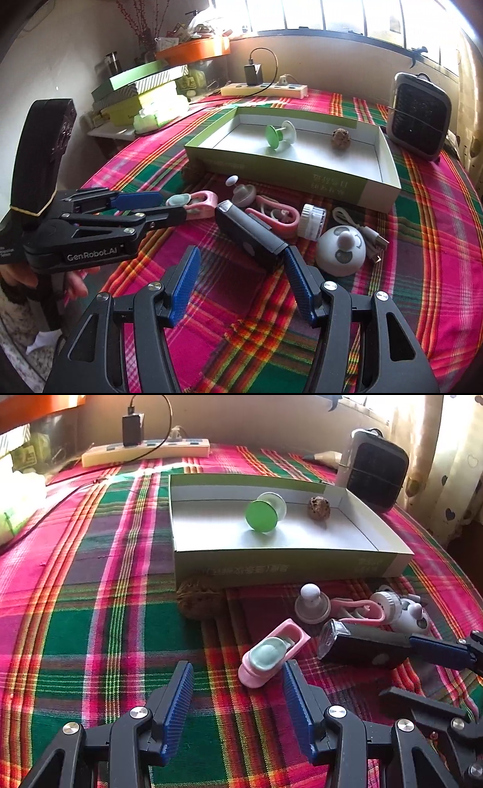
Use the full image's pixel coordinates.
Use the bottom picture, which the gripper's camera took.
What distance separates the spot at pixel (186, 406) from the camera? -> Looking through the camera, the spot at pixel (186, 406) is about 458 mm away.
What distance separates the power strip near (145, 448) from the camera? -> Looking through the camera, the power strip near (145, 448) is about 356 mm away.
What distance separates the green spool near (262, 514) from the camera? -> Looking through the camera, the green spool near (262, 514) is about 218 mm away.
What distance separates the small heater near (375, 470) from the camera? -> Looking through the camera, the small heater near (375, 470) is about 302 mm away.
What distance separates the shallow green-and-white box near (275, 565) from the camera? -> Looking through the camera, the shallow green-and-white box near (275, 565) is about 165 mm away.
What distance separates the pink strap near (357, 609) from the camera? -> Looking through the camera, the pink strap near (357, 609) is about 164 mm away.
